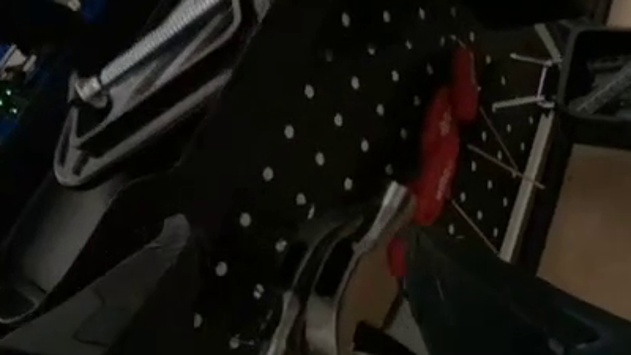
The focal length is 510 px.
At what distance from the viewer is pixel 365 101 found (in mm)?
371

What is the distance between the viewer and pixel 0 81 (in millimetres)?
2419

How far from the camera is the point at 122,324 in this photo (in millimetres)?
62

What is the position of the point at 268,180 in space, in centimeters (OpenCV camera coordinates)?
(-3.0, 0.2, 31.6)

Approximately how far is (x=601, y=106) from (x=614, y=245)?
0.415ft

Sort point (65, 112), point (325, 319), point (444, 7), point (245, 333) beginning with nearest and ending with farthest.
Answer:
point (325, 319) → point (245, 333) → point (65, 112) → point (444, 7)

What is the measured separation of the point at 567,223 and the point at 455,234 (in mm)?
146

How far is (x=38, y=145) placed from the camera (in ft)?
1.08

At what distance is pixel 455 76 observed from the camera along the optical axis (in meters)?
0.41

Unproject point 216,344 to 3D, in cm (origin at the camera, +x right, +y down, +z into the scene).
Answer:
(-5.7, 9.5, 29.0)

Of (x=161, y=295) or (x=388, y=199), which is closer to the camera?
(x=161, y=295)

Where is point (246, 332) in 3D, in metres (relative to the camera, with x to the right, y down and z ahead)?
(-0.041, 0.091, 0.302)

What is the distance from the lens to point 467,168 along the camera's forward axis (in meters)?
0.46

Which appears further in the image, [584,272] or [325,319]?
[584,272]

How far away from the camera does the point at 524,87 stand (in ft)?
1.68

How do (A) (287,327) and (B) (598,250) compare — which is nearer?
(A) (287,327)

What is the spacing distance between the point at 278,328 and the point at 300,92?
0.484 ft

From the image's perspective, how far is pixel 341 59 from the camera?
1.166 feet

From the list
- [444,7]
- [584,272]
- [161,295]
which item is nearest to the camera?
[161,295]

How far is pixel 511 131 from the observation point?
50.8 cm

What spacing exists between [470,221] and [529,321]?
1.329 ft

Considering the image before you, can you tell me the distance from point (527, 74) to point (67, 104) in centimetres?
41.9

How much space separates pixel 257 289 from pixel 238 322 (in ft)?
0.07
